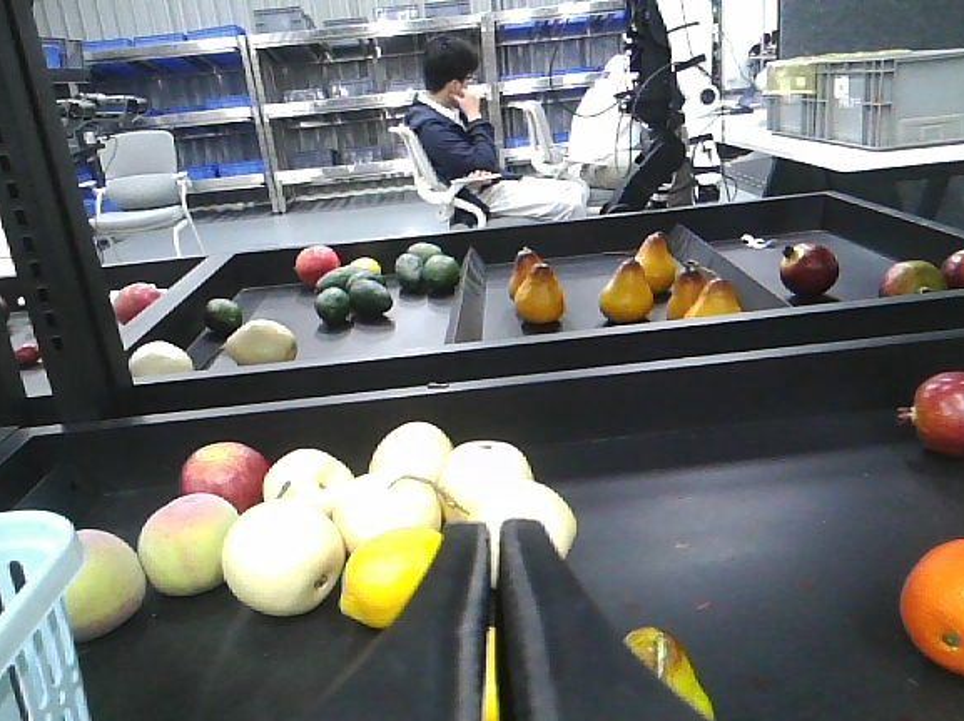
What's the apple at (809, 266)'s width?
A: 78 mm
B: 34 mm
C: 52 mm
A
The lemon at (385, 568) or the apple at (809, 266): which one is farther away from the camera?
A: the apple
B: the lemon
A
